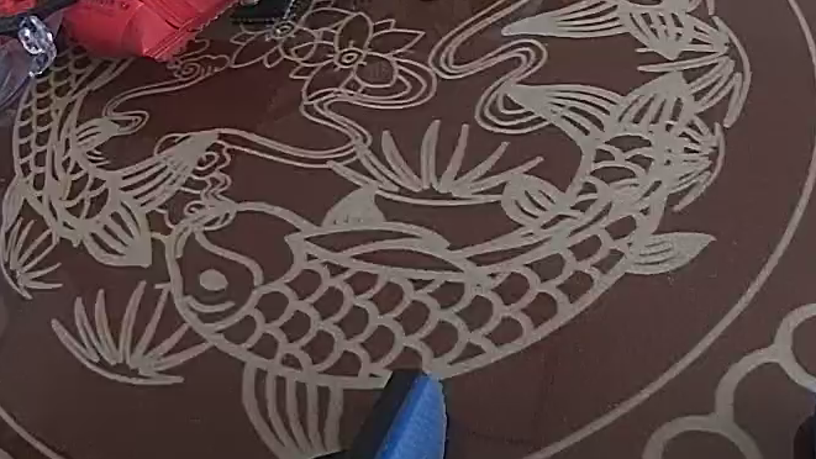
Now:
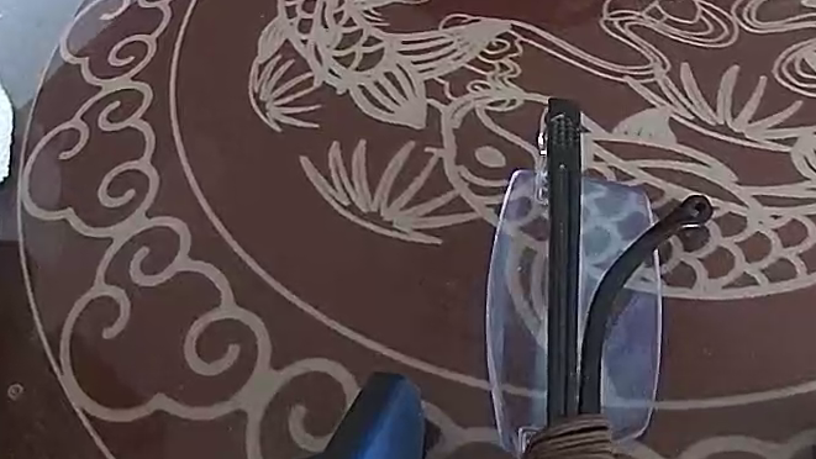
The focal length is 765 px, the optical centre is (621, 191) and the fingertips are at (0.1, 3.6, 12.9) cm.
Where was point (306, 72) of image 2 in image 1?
[45, 230]
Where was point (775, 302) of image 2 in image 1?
[506, 366]
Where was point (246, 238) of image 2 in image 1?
[22, 415]
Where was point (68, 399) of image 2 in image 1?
out of view
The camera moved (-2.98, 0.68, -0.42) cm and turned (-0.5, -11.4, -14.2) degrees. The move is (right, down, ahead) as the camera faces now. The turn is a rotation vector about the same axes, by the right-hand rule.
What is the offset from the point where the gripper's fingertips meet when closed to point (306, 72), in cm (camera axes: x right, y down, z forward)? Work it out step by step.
Same point in image 1: (45, 230)
Lens distortion: too large to triangulate
Depth ≈ 18.1 cm
Right of the camera ≈ -8.0 cm
Down from the camera ≈ -3.0 cm
From the fingertips = (right, down, depth) - fingertips = (-8.0, -3.0, 18.1) - (0.1, 3.6, 12.9) = (-8.1, -6.6, 5.2) cm
Between the fingers? no
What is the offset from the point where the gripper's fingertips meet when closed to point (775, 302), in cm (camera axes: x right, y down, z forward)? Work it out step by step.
Same point in image 1: (506, 366)
Lens distortion: small
Without the rotation = (506, 366) rotated by (0.5, 11.4, 14.2) degrees = (620, 342)
Shift in x = 620 - 775 = -155 px
Pixels from centre = 620 - 621 = -1 px
Depth = (focal length * move right - pixels from centre * move ahead) / shift = (765 * (-2.98) - (-1) * (-0.42)) / (-155) = (-2279.7 - 0.42) / (-155) = -2280.12 / (-155) = 14.7 cm
Right of the camera = (x - centre x) * depth / focal length = (775 - 621) * 14.7 / 765 = 3.0 cm
Down from the camera = (y - centre y) * depth / focal length = (302 - 191) * 14.7 / 765 = 2.1 cm
From the fingertips = (right, down, depth) - fingertips = (3.0, 2.1, 14.7) - (0.1, 3.6, 12.9) = (2.9, -1.5, 1.8) cm
Between the fingers? no
